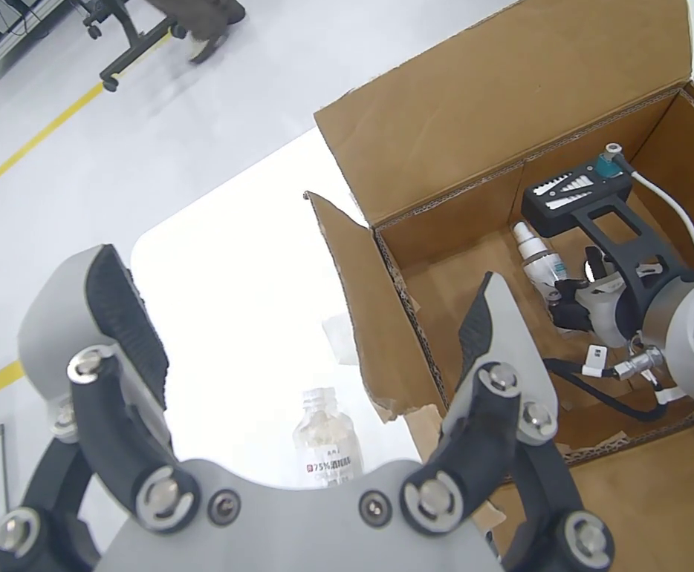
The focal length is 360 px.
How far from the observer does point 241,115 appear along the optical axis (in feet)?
4.869

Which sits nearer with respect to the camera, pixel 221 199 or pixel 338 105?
pixel 338 105

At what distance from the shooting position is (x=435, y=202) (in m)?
0.346

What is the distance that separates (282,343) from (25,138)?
269.4 cm

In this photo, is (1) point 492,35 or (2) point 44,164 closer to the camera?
(1) point 492,35

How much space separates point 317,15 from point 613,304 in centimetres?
178.2

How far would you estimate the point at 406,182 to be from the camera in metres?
0.331

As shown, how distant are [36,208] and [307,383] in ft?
7.196

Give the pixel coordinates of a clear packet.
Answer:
(339, 338)

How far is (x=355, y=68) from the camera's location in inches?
54.35

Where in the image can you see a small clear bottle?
(328, 438)

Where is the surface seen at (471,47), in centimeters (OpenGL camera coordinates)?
(9.8, 18.7, -27.1)

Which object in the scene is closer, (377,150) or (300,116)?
(377,150)

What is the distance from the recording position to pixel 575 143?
332 mm

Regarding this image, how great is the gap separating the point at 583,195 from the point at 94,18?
9.809 feet

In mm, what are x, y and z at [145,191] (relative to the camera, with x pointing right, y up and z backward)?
(-949, 445, -1537)

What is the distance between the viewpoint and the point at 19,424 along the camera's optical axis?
55.32 inches

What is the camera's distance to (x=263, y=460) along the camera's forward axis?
49.0cm

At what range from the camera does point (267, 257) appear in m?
0.557
